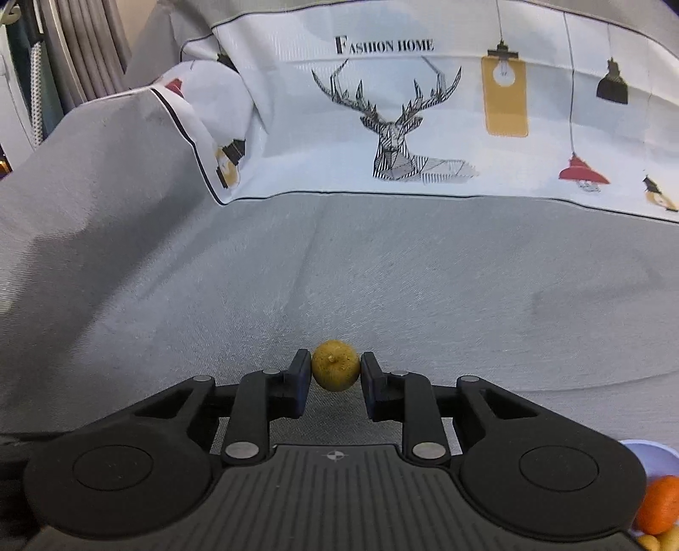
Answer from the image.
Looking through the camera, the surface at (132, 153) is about 0.236 m away.
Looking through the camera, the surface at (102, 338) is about 0.225 m away.
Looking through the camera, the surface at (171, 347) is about 0.225 m away.
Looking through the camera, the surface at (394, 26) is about 0.305 m away.
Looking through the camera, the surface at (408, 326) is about 0.212 m away.
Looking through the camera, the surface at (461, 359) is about 0.189 m away.
